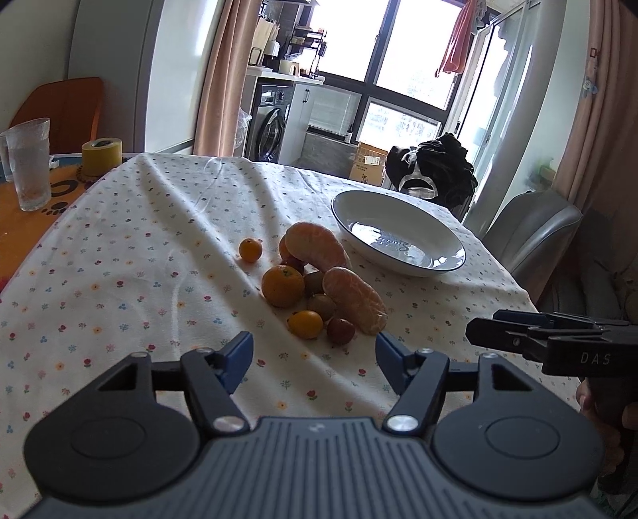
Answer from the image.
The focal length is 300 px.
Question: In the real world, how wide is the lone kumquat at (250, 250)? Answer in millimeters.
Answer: Around 26 mm, I'd say.

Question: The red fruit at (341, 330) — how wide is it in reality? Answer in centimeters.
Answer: I'd say 2.5 cm.

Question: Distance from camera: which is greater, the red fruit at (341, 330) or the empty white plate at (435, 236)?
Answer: That's the empty white plate.

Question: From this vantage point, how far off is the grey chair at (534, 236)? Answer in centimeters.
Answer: 89.0 cm.

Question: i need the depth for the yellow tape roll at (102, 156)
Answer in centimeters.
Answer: The camera is 38.1 cm from the yellow tape roll at (102, 156).

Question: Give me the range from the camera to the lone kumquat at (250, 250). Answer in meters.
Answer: The depth is 0.303 m.

